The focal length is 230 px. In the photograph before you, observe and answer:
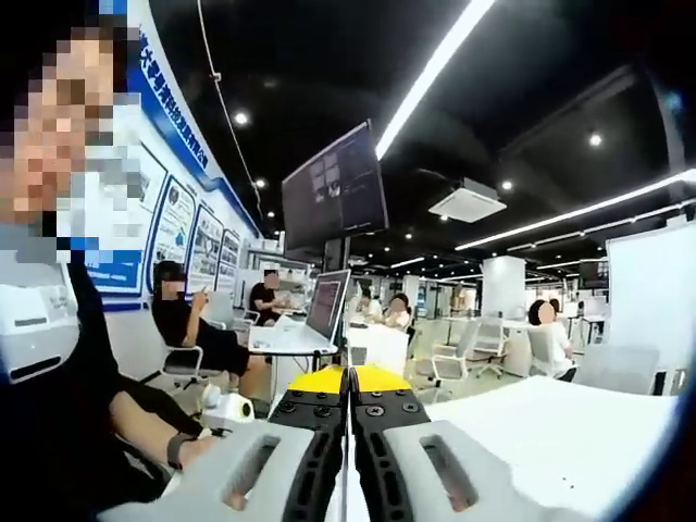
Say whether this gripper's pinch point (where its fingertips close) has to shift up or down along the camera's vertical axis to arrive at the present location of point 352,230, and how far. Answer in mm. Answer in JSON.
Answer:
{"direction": "up", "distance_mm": 164}

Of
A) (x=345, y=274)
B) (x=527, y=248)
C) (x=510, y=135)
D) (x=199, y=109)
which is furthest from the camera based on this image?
(x=527, y=248)

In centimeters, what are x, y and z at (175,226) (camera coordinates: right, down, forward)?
(-168.5, -36.6, 174.9)

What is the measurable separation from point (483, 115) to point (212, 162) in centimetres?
320.6

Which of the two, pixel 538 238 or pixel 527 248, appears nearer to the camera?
pixel 538 238

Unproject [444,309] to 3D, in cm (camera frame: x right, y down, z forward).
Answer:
(237.3, 112.1, 525.9)

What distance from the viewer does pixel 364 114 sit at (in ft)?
6.894

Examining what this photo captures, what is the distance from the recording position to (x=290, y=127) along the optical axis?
2.381 metres

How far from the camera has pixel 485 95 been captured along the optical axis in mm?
1439

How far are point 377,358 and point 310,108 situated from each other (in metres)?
2.649

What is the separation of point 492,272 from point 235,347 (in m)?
6.259

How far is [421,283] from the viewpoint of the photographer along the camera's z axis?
5.500m

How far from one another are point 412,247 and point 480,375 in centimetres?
335.8

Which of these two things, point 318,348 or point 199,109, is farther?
point 199,109

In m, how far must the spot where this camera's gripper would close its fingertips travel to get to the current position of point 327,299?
0.681

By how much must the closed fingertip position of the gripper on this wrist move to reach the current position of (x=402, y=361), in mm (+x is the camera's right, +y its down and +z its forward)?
(498, 857, 1840)

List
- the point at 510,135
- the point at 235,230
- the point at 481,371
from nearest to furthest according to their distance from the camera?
the point at 510,135, the point at 481,371, the point at 235,230

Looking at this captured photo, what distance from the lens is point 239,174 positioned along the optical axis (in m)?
3.252

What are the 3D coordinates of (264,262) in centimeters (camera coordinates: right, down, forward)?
(-202.0, -3.8, 528.7)

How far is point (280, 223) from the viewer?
5176 millimetres

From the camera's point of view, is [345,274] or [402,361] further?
[402,361]

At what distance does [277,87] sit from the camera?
1.742 metres

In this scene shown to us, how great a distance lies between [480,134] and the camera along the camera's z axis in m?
1.988

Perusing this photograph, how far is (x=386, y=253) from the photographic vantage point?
542.8 centimetres

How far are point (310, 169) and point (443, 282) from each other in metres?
5.293

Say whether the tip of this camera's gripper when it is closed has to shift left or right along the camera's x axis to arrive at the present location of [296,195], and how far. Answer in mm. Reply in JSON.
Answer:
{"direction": "left", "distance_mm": 242}

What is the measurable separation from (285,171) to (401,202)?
6.763ft
